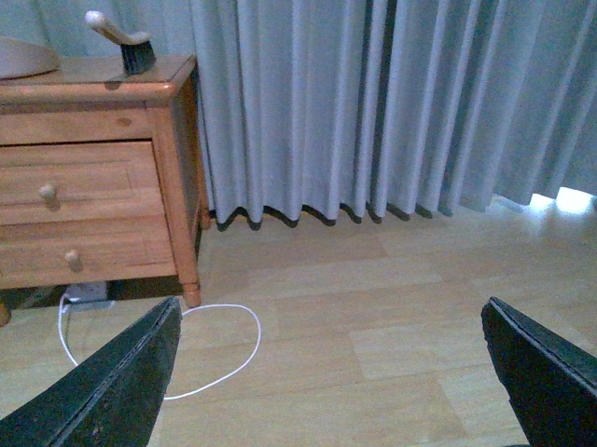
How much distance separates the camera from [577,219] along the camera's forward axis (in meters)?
1.233

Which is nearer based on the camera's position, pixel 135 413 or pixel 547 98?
pixel 135 413

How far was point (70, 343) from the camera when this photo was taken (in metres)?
0.790

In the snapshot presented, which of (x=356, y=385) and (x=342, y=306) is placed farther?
(x=342, y=306)

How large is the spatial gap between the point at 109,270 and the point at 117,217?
132 millimetres

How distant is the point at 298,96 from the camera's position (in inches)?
36.91

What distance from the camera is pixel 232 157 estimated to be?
105.4 centimetres

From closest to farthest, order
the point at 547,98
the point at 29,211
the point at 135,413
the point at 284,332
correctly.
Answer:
the point at 135,413, the point at 29,211, the point at 284,332, the point at 547,98

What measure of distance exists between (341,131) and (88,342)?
80.2 cm

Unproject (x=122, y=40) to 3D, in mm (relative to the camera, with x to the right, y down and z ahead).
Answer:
(-321, -341, 670)

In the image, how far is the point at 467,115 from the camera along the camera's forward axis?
3.399ft

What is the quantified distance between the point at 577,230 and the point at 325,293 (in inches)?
34.46

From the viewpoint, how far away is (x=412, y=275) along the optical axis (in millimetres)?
1010

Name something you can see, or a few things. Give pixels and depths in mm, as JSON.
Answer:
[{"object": "brush", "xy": [124, 41], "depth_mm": 671}]

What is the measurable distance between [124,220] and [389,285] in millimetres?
656

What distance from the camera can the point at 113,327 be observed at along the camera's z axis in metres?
0.831

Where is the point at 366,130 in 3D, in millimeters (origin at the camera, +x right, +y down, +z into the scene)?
(189, -271, 1039)

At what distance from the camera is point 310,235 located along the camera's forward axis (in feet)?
3.818
